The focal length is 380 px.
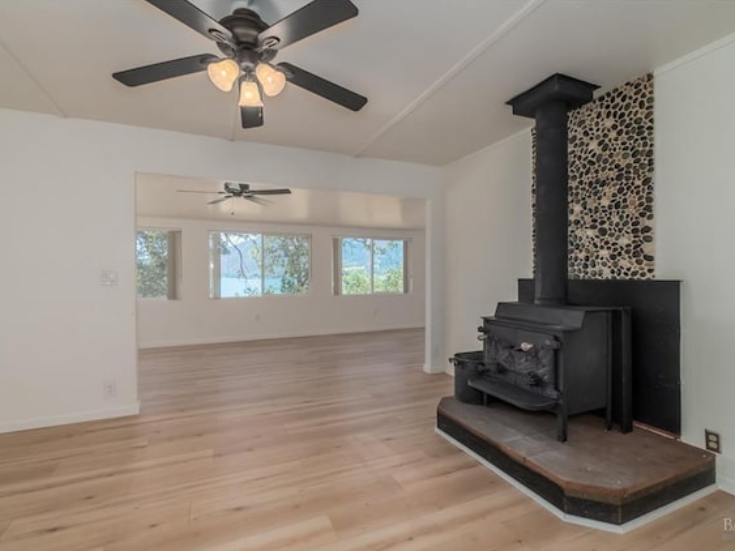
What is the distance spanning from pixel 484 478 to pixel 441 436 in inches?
22.6

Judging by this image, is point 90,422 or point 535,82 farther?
point 90,422

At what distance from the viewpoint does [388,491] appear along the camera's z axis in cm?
209

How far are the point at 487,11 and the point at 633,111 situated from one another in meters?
1.39

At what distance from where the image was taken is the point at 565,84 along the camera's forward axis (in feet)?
7.97

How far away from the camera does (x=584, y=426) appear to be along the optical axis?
2.44 meters

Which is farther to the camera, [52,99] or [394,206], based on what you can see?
[394,206]

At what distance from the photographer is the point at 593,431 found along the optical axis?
236cm

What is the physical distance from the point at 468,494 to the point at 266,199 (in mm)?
4250

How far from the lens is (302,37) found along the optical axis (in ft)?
5.40

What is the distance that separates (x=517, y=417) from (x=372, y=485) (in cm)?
111

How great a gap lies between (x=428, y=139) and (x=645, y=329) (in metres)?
2.34

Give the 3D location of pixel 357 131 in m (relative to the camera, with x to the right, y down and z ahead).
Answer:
(-0.09, -1.28, 3.34)

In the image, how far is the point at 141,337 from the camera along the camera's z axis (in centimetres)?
651

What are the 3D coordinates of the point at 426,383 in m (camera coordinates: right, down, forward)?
(0.65, 1.19, 4.15)

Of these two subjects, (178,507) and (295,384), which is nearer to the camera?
(178,507)

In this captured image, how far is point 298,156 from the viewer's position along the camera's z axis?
3.81m

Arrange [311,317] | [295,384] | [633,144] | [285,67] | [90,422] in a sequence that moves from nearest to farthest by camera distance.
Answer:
[285,67], [633,144], [90,422], [295,384], [311,317]

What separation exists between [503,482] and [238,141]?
3.48m

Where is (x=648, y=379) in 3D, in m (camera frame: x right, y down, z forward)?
(1.80, 0.66, 2.39)

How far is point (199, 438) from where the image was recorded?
280cm

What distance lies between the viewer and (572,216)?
2.90 m

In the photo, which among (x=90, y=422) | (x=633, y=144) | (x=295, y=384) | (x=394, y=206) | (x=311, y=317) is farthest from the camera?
(x=311, y=317)
